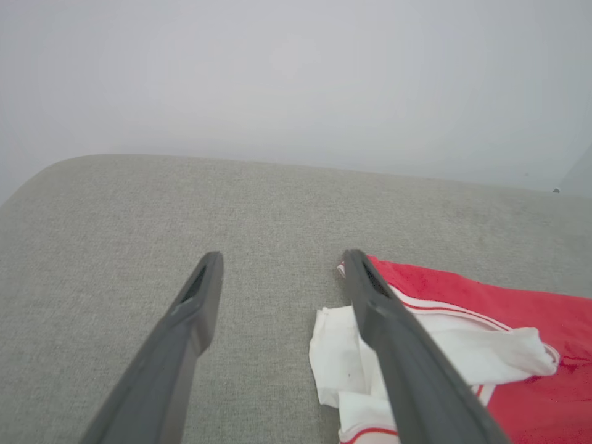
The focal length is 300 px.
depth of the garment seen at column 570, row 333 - 25.5 cm
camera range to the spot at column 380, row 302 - 7.7 cm
